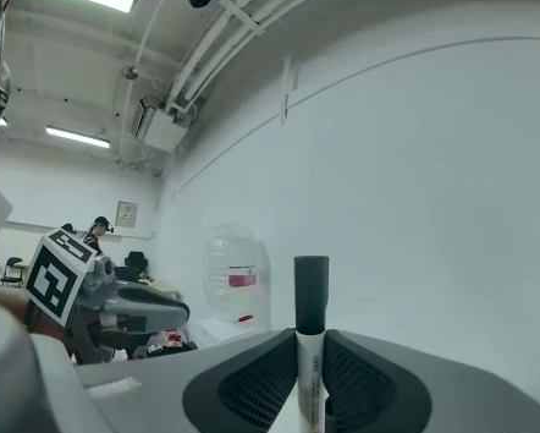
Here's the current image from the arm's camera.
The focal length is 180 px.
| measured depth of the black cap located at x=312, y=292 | 9.0 centimetres. |
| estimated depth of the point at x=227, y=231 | 92.8 centimetres. |
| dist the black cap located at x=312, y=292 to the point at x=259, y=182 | 110.8 centimetres. |
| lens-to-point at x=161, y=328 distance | 18.7 centimetres. |
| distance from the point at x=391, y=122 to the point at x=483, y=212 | 47.2 centimetres. |
